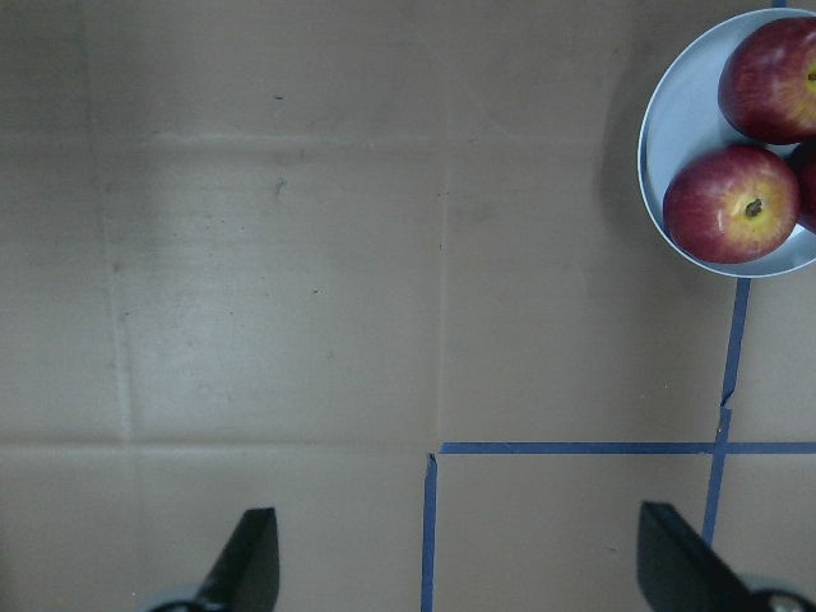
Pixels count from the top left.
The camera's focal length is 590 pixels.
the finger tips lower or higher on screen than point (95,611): Higher.
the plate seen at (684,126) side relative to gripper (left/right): Right.
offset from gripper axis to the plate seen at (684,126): Right: 18.1 centimetres, up: 15.9 centimetres.
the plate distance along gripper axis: 28.2 centimetres.
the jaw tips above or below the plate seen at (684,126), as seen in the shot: Below.
